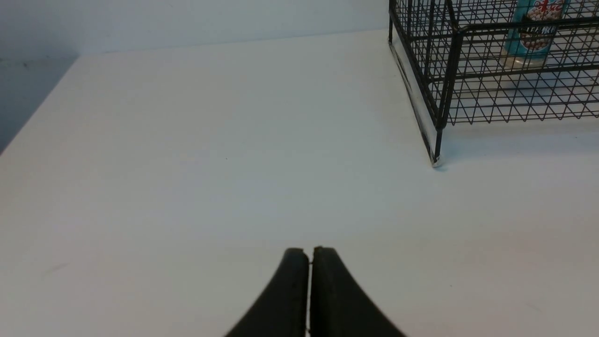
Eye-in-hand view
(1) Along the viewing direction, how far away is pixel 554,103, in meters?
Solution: Approximately 0.399 m.
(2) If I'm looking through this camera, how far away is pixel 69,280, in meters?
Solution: Approximately 0.297 m.
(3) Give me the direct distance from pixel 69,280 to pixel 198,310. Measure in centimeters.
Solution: Approximately 10.0 cm.
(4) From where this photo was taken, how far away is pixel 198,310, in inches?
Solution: Approximately 10.7 in.
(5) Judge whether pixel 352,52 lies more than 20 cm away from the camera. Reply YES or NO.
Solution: YES.
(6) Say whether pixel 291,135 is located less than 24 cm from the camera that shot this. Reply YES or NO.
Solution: NO.
